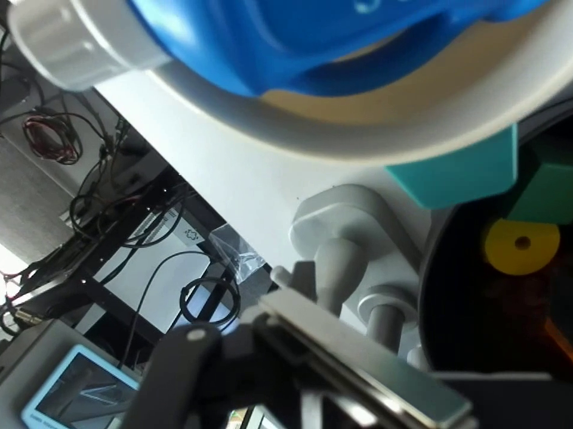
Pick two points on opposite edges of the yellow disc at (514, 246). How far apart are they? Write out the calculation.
Actual size ≈ 3.5 cm
Opposite edges: (483, 244), (556, 251)
Size in pixels = √((556 − 483)² + (251 − 244)²) = 73 px
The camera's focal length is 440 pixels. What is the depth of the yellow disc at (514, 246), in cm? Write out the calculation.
Depth = focal length × actual size / size in pixels = 440 × 3.5 / 73 = 21.1 cm
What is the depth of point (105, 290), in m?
1.330
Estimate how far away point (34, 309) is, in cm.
131.0
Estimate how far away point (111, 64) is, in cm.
8.9
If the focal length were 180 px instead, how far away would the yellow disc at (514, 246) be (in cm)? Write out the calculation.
Depth = focal length × actual size / size in pixels = 180 × 3.5 / 73 = 8.6 cm
